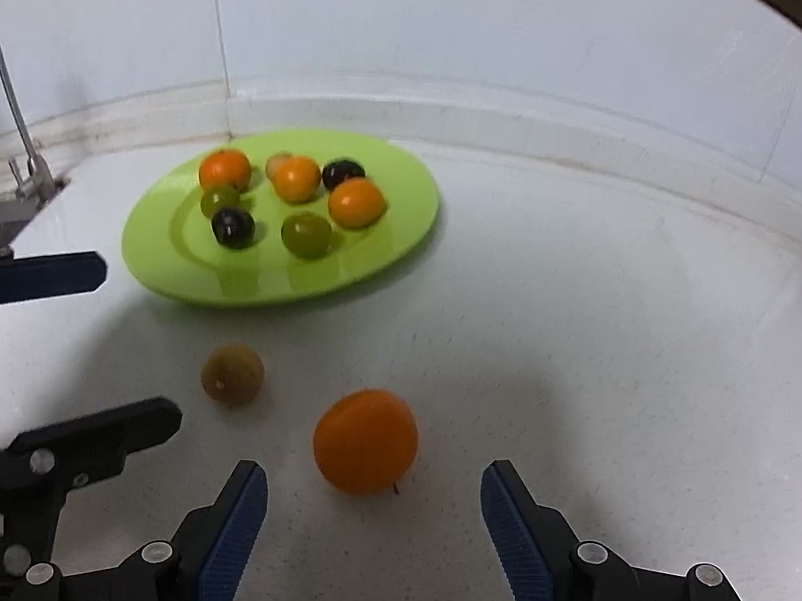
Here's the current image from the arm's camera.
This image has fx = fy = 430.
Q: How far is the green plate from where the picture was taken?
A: roughly 25.5 cm
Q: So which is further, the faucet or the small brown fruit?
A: the faucet
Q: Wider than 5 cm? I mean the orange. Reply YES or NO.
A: NO
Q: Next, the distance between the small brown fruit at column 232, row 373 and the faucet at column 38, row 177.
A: roughly 40.8 cm
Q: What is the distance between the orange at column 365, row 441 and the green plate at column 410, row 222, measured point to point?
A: roughly 15.7 cm
